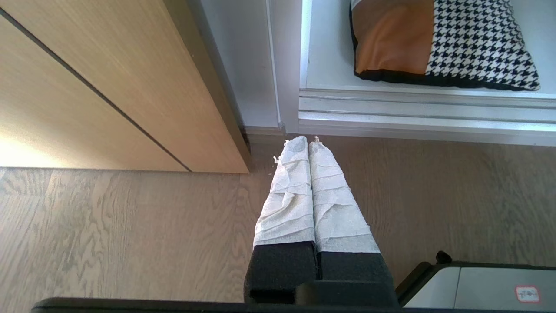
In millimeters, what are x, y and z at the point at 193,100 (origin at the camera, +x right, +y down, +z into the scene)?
(-120, -84, 394)

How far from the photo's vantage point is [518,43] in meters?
0.644

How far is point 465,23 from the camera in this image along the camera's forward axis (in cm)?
65.1

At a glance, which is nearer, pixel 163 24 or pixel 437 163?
pixel 163 24

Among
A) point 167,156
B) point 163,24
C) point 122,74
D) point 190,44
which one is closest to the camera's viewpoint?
point 163,24

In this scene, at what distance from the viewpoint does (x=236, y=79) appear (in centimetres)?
53.7

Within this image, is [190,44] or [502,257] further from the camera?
[502,257]

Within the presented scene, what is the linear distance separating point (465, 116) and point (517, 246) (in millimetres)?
340

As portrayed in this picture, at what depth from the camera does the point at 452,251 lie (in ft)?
2.256

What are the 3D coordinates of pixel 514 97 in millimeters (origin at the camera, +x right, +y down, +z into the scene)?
(609, -165, 732)

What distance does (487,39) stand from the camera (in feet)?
2.107

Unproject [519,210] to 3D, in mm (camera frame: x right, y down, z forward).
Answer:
(606, 125, 714)

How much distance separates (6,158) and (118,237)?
0.334 meters

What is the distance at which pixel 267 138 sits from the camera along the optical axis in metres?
0.766

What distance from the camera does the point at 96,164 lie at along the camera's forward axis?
70.7cm

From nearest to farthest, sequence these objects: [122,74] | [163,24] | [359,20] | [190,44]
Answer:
[163,24] < [190,44] < [122,74] < [359,20]

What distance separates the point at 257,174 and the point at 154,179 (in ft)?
0.906

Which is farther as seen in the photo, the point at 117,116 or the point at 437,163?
the point at 437,163

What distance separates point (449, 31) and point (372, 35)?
17.6 cm

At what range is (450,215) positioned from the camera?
715 mm

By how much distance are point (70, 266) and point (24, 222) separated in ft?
0.606

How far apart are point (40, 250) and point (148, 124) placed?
0.527 m

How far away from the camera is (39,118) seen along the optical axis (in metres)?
0.470
